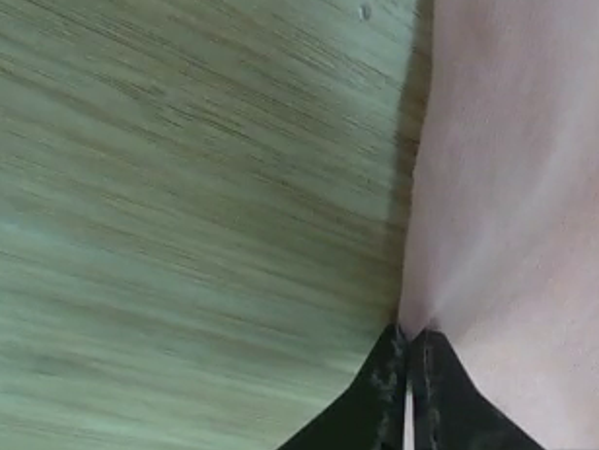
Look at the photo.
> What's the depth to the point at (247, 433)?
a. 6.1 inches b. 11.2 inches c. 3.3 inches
a.
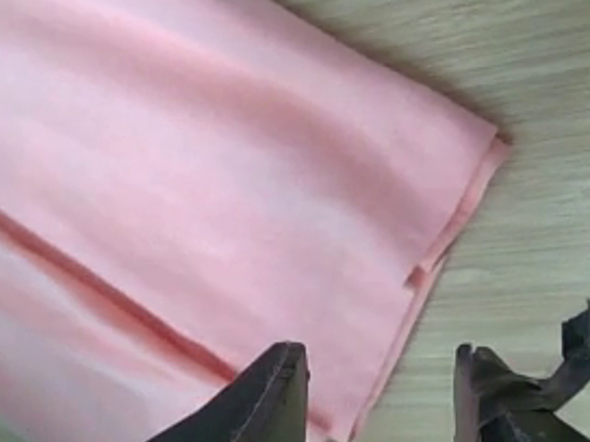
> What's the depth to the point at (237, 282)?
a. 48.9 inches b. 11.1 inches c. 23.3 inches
b.
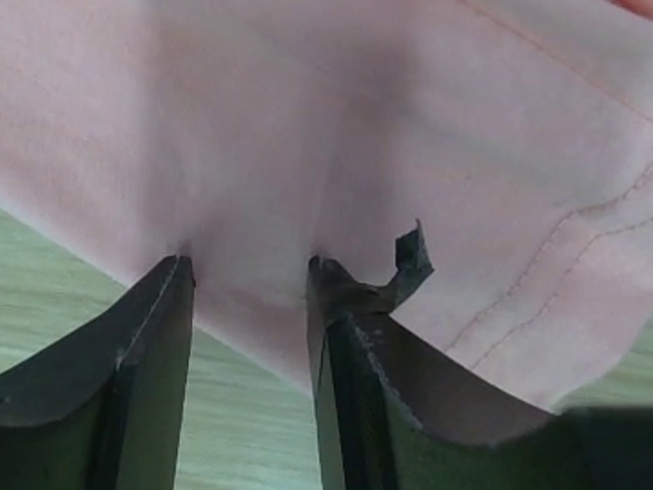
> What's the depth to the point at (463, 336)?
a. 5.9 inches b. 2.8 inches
a.
